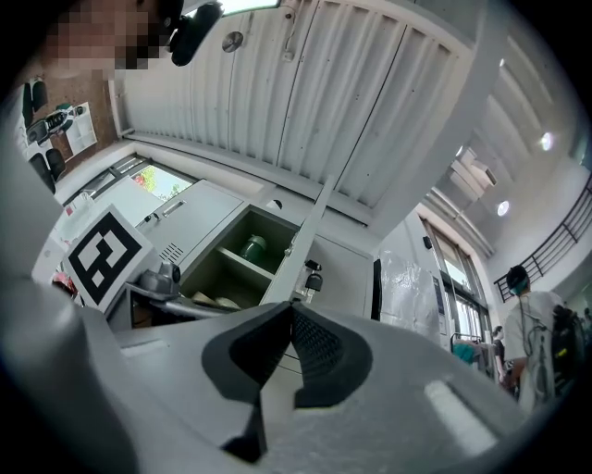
Input: Is point [307, 187] further away from the camera than the open locker at [231, 263]? Answer yes or no.
Output: yes
Input: Now find how far point [164, 225] is from the open locker at [231, 263].
Output: ~29.6 cm
Input: Work out how far point [164, 225] is from the camera's viewpoint.
Output: Depth: 40.8 cm.
Input: For this image, determine the depth of point [283, 111].
Output: That's 109.0 cm.
Input: Estimate the distance that separates point [239, 217] and point [409, 172].
Output: Just about 132.2 cm.
